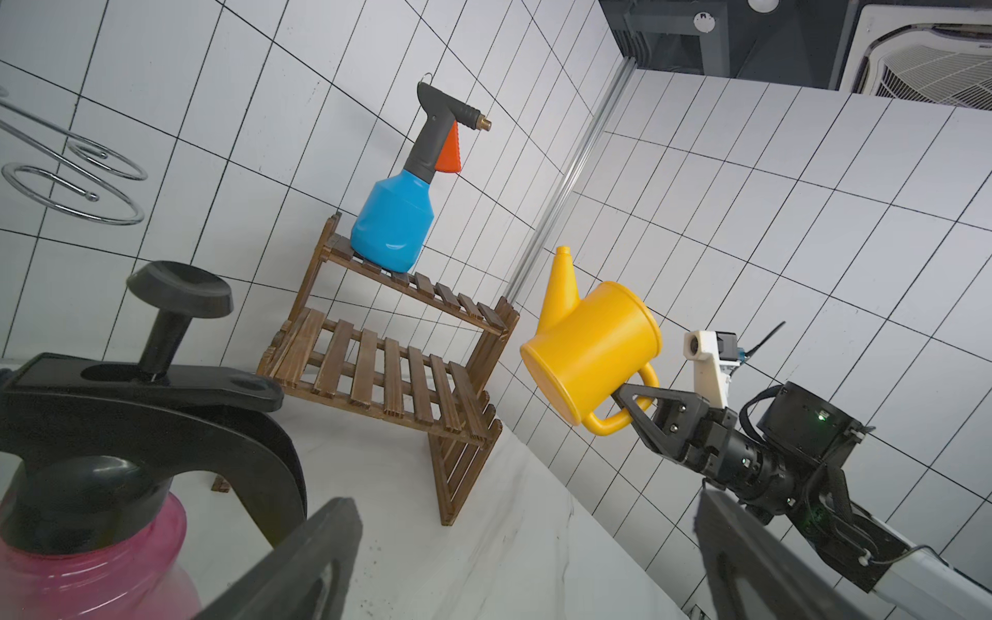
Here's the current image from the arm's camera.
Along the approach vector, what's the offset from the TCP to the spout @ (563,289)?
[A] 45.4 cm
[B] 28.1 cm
[B]
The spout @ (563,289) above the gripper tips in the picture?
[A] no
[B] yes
[B]
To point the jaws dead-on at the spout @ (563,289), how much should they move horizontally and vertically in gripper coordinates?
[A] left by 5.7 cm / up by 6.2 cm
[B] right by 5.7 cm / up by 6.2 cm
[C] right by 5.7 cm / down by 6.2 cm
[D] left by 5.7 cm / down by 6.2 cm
[C]
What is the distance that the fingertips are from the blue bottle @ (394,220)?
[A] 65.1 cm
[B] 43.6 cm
[B]
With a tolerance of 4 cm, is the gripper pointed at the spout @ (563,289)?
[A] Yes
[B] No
[B]
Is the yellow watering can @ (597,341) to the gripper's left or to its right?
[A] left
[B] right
[B]
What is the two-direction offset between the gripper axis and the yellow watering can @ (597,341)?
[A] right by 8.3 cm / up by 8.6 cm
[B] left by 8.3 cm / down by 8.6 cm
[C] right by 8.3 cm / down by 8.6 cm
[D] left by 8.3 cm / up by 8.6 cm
[C]
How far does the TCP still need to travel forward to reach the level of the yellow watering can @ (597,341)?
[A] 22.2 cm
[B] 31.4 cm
[A]
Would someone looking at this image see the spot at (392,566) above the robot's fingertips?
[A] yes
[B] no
[B]
